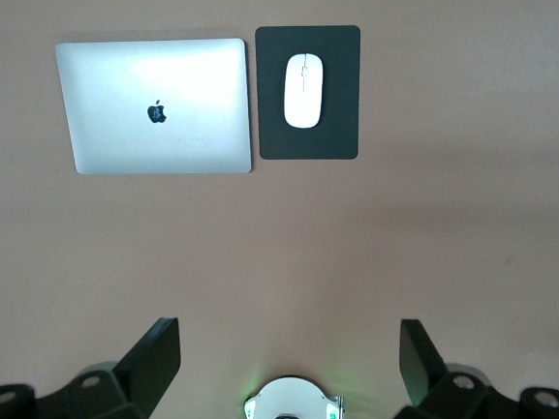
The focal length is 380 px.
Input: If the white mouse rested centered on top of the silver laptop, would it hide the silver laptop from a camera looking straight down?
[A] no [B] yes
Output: A
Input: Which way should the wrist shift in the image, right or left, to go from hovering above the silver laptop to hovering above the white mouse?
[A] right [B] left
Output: A
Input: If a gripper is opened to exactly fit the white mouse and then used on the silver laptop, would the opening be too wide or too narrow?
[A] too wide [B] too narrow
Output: B
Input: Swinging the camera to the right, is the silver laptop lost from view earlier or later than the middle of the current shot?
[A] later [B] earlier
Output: B
